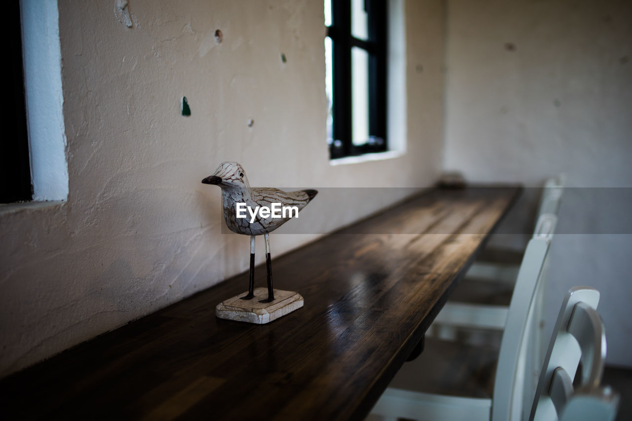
Query: Say whether the spot at pixel <2, 339> sits closer to the lens than the wooden base stand at <258, 308> does.
Result: Yes
Query: Please report the distance between the lens and the wooden bird figurine at <256, 220>. Give it in inches.
Result: 36.3 in
Query: Please identify which of the spot at pixel <28, 100> and the spot at pixel <286, 245> is nearest the camera.
Result: The spot at pixel <28, 100>
